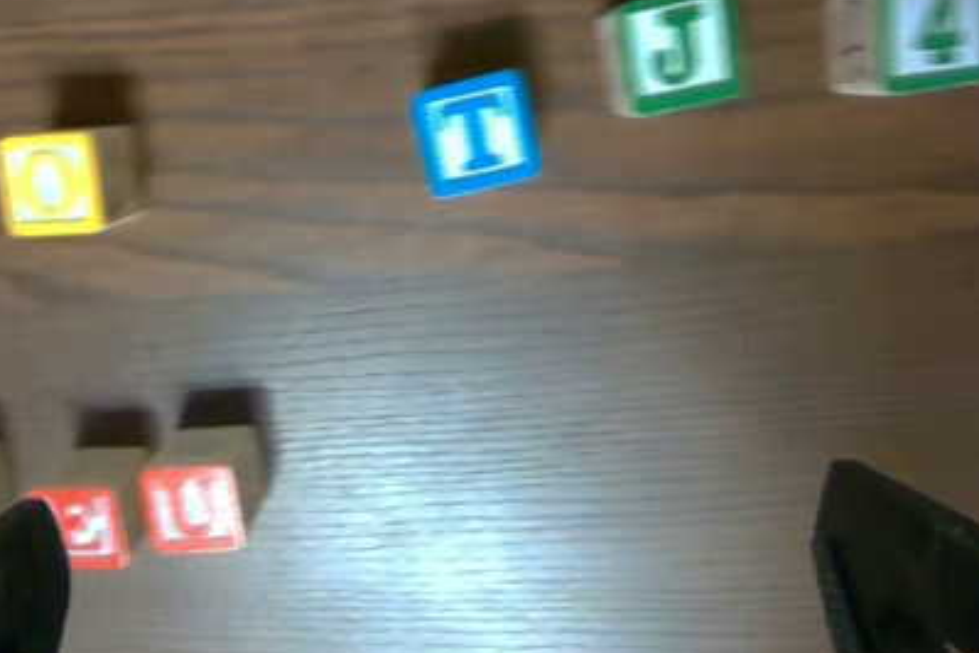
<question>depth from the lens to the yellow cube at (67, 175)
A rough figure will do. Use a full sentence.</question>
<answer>The estimated depth of the yellow cube at (67, 175) from the camera is 0.23 m.</answer>
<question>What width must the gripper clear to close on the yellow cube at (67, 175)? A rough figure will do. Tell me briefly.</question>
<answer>Measured across, the yellow cube at (67, 175) comes to 0.04 m.</answer>
